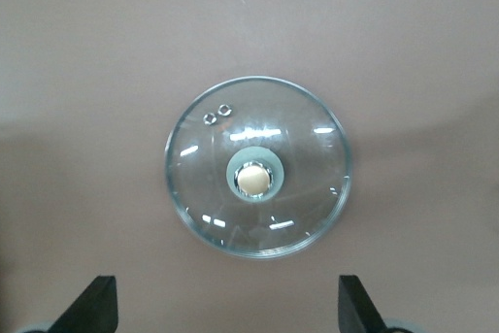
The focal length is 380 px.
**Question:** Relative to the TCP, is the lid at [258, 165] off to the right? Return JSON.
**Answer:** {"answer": true}

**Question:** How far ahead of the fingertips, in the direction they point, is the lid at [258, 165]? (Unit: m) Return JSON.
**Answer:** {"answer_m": 0.286}

